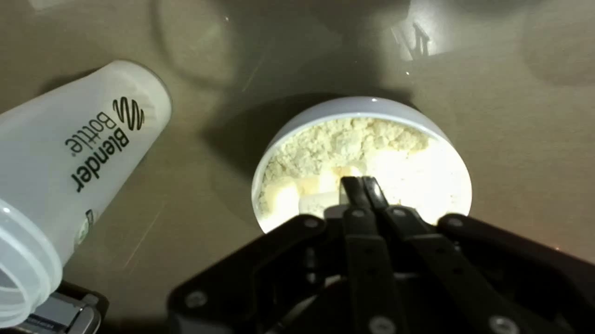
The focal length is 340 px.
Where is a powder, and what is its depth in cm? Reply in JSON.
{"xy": [374, 147], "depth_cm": 24.1}
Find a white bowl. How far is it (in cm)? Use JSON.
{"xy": [354, 107], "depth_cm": 22.3}
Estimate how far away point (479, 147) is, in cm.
29.6
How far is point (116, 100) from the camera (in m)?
0.237
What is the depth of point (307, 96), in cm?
28.6
